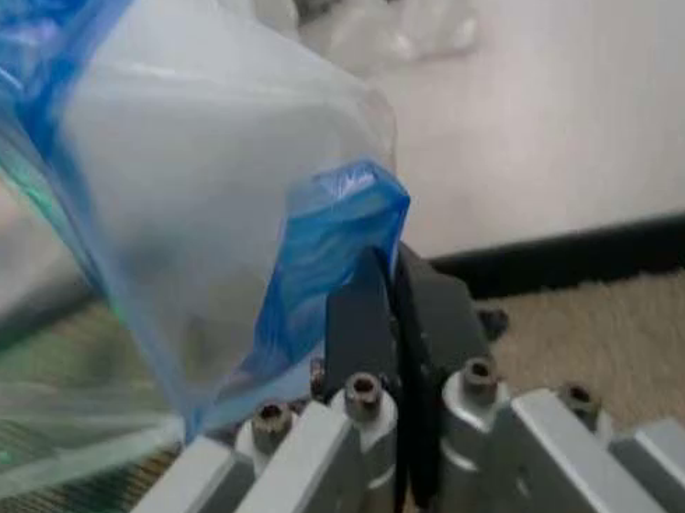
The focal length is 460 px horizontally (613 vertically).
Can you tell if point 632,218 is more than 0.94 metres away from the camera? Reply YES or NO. NO
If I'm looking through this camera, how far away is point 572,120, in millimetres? 448 millimetres
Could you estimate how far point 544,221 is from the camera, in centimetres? 49.1 centimetres
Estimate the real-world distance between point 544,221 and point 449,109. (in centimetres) 13.8 centimetres
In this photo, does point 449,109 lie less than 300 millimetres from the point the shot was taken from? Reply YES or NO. NO
